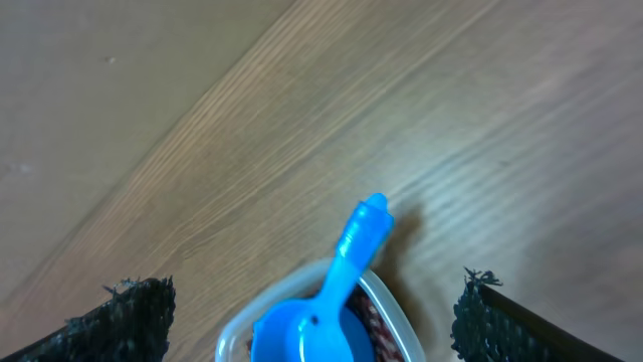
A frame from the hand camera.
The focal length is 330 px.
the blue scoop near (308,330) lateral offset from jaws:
Left: 7 mm
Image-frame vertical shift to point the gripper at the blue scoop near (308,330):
Down
